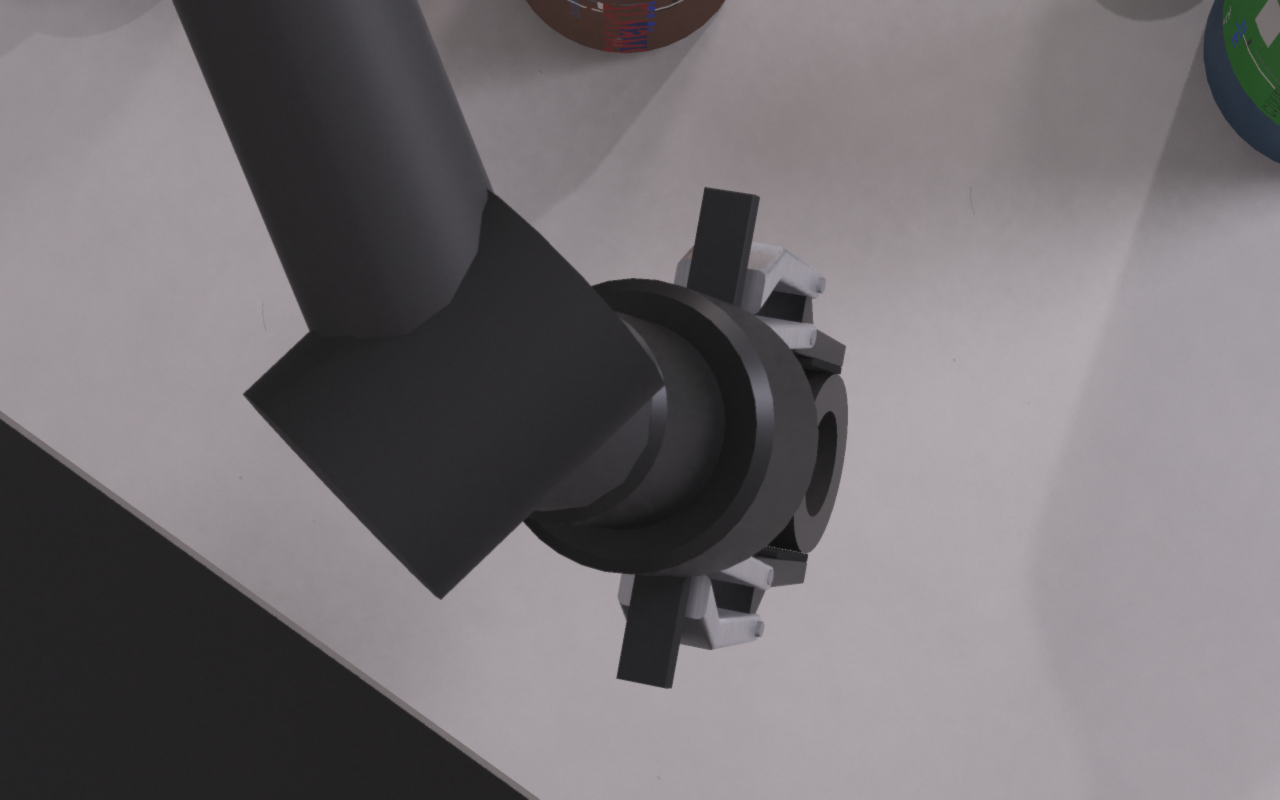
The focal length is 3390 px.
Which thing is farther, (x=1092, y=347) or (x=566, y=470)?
(x=1092, y=347)

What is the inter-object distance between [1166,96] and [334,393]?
1.848ft

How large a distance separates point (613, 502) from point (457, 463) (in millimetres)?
98

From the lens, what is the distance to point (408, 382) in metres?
0.70

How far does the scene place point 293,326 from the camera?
1.19 metres

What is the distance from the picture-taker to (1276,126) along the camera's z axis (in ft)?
3.81

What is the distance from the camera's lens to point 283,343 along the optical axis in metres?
1.19

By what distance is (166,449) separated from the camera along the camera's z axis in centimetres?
118.0

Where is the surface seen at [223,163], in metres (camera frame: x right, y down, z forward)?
(-0.147, -0.083, 1.195)

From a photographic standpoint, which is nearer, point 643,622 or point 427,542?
point 427,542

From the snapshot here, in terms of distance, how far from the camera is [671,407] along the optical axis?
0.80 m

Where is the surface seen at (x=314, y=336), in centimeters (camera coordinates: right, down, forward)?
(-6.9, -1.3, 72.0)

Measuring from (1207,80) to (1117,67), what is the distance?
0.03m

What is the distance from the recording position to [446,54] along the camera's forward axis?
1201mm

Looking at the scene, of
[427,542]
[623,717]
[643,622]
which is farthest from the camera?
[623,717]

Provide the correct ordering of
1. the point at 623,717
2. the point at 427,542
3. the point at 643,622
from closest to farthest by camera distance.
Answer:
the point at 427,542, the point at 643,622, the point at 623,717

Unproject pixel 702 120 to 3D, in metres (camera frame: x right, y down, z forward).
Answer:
(0.022, -0.099, 1.198)

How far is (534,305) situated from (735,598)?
0.878 feet

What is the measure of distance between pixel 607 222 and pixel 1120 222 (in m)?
0.18

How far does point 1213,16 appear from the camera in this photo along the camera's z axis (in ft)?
3.90

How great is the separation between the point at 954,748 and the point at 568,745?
0.13 meters

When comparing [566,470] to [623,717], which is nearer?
[566,470]

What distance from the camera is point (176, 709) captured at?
2.06m
